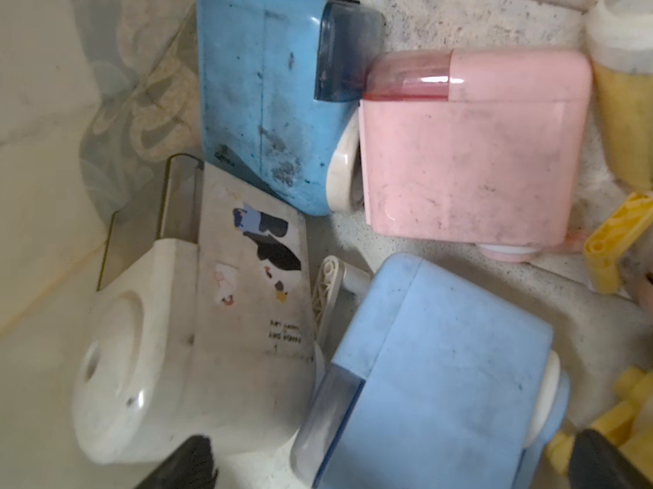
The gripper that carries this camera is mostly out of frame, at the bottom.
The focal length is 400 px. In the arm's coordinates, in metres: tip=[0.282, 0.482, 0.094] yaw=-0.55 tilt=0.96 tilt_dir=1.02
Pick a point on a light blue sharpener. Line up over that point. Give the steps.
Light blue sharpener: at (434, 390)
Spot straight below the gripper: (388, 466)
Error right in the image ≈ 0.014 m
Error up in the image ≈ 0.019 m
Image right, in the arm's axes = (cos(yaw), sin(yaw)) = (cos(-0.55), sin(-0.55)) = (0.853, -0.523)
Image up, in the arm's axes = (-sin(yaw), cos(yaw)) = (0.523, 0.853)
Move = error right * image right + error up * image up = 0.014 * (0.853, -0.523) + 0.019 * (0.523, 0.853) = (0.022, 0.009) m
Goal = tip + move = (0.282, 0.482) + (0.022, 0.009) = (0.304, 0.491) m
Distance to move = sqrt(0.022^2 + 0.009^2) = 0.024 m
Lined up already (within 0.02 m)? 0.024 >= 0.02, so no
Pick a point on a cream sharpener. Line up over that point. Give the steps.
Cream sharpener: at (199, 342)
Spot straight below the gripper: (388, 466)
Error right in the image ≈ -0.056 m
Error up in the image ≈ 0.030 m
Image right, in the arm's axes = (cos(yaw), sin(yaw)) = (cos(-0.55), sin(-0.55)) = (0.853, -0.523)
Image up, in the arm's axes = (-sin(yaw), cos(yaw)) = (0.523, 0.853)
Move = error right * image right + error up * image up = -0.056 * (0.853, -0.523) + 0.030 * (0.523, 0.853) = (-0.032, 0.055) m
Goal = tip + move = (0.282, 0.482) + (-0.032, 0.055) = (0.250, 0.537) m
Distance to move = sqrt((-0.032)^2 + 0.055^2) = 0.064 m
Lined up already (within 0.02 m)? 0.064 >= 0.02, so no
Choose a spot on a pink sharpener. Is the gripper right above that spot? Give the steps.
Pink sharpener: at (471, 154)
Spot straight below the gripper: (388, 466)
Error right in the image ≈ 0.028 m
Error up in the image ≈ 0.090 m
Image right, in the arm's axes = (cos(yaw), sin(yaw)) = (cos(-0.55), sin(-0.55)) = (0.853, -0.523)
Image up, in the arm's axes = (-sin(yaw), cos(yaw)) = (0.523, 0.853)
Move = error right * image right + error up * image up = 0.028 * (0.853, -0.523) + 0.090 * (0.523, 0.853) = (0.071, 0.062) m
Goal = tip + move = (0.282, 0.482) + (0.071, 0.062) = (0.353, 0.544) m
Distance to move = sqrt(0.071^2 + 0.062^2) = 0.094 m
Lined up (within 0.02 m)? 0.094 >= 0.02, so no
